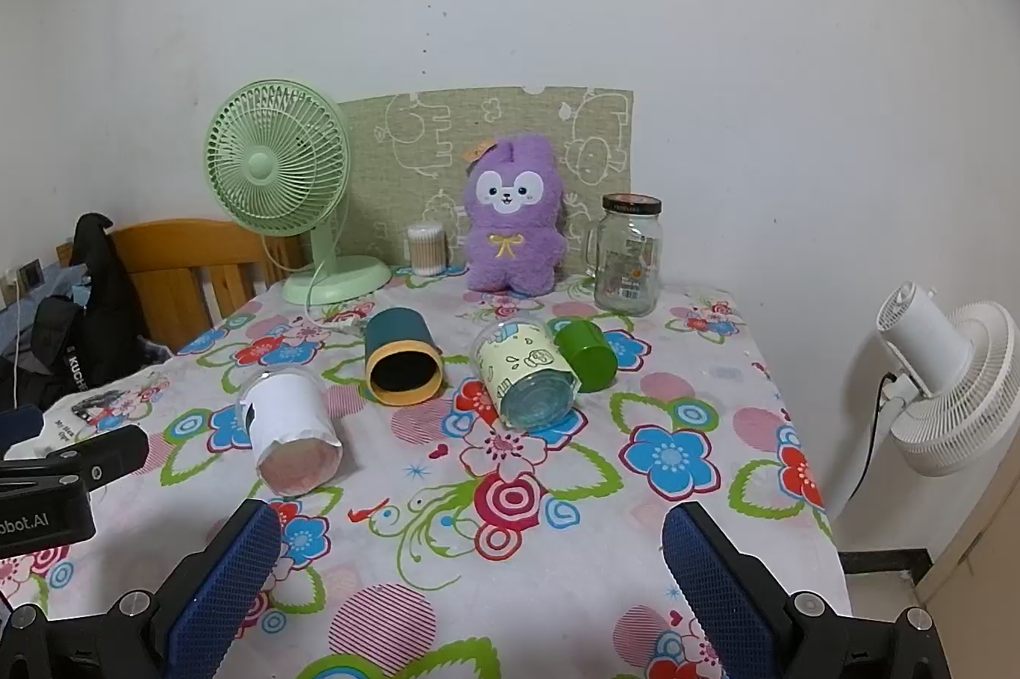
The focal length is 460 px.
In a horizontally mirrored copy of this shot, the green fan sits on which side of the purple plush, right or left? right
If the camera photo were rotated 180 degrees, which side of the green fan would the purple plush appear on: right or left? left
